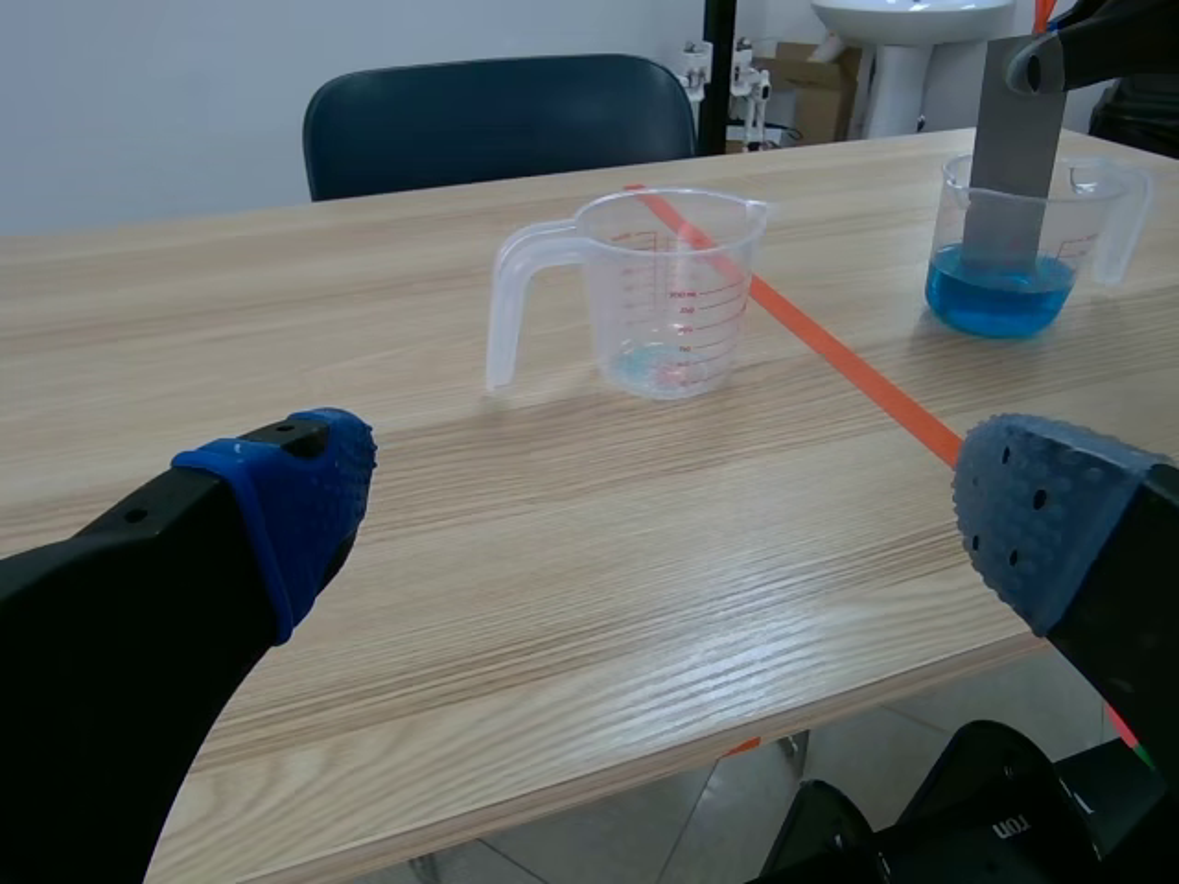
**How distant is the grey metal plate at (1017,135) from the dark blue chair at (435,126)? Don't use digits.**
fifty-seven centimetres

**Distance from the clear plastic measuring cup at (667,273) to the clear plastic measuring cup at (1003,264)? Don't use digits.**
twenty-one centimetres

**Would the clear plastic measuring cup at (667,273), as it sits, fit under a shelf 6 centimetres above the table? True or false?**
false

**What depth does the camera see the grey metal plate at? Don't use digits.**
thirty-six centimetres

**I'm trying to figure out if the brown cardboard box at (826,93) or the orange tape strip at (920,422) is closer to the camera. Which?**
the orange tape strip

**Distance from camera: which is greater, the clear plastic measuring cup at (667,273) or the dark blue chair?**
the dark blue chair

